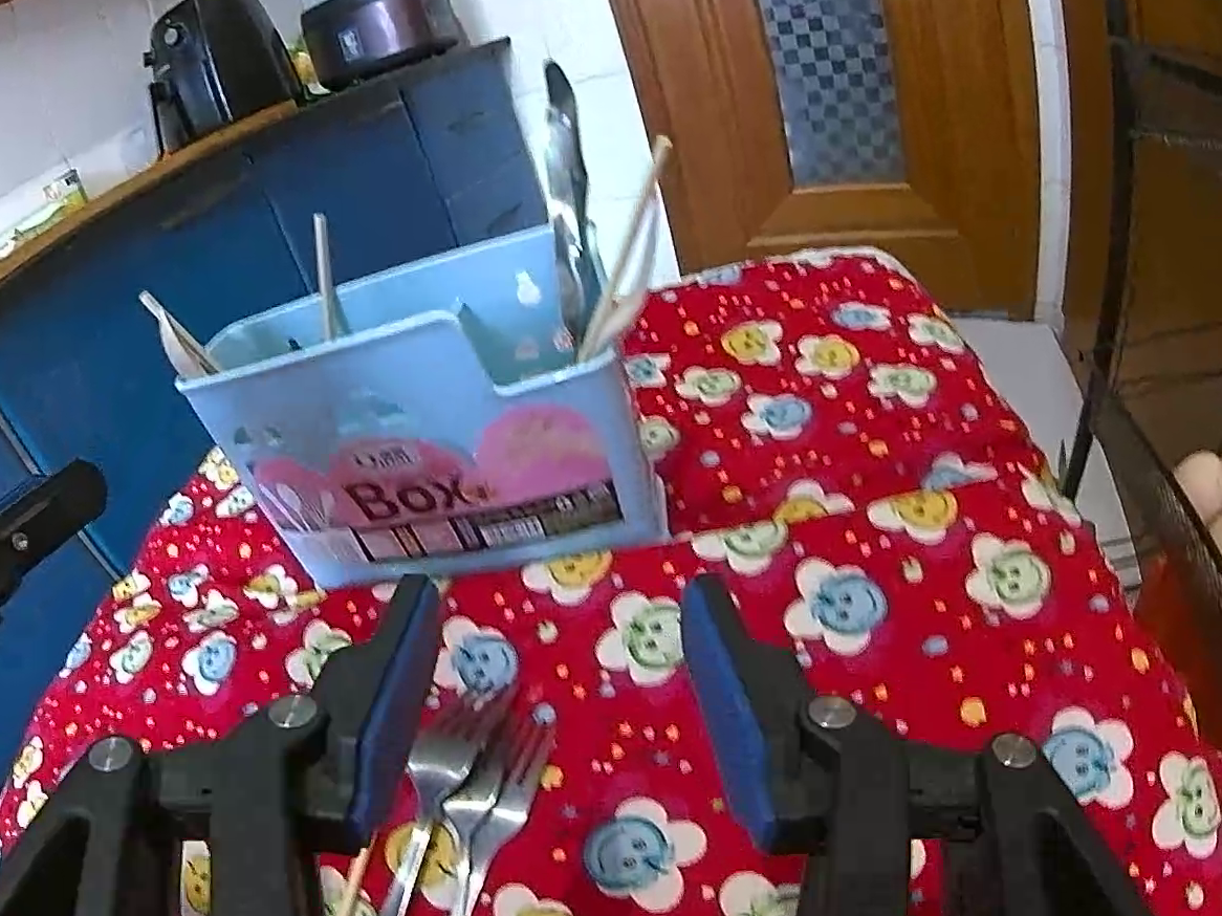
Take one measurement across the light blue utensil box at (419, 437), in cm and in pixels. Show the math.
Physical size ≈ 14.3 cm
Edges: (368, 276), (462, 572)
Apparent size = √((462 - 368)² + (572 - 276)²) = 311 px
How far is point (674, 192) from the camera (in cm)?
135.6
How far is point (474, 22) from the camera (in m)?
1.27
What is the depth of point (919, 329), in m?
0.34
